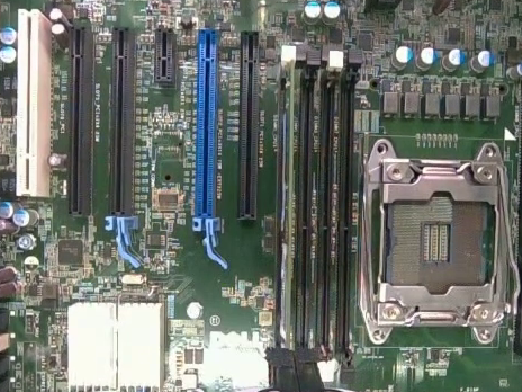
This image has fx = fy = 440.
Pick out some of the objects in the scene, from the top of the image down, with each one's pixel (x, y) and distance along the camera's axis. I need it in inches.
cylindrical capacitor: [331, 10]; 8.4 in
black PCIe slot: [124, 44]; 8.2 in
cylindrical capacitor: [402, 55]; 8.5 in
cylindrical capacitor: [425, 59]; 8.5 in
cylindrical capacitor: [483, 60]; 8.5 in
white PCI slot: [34, 67]; 8.0 in
black PCIe slot: [250, 88]; 8.6 in
black PCIe slot: [80, 188]; 8.5 in
cylindrical capacitor: [24, 217]; 8.2 in
blue PCIe slot: [205, 221]; 8.3 in

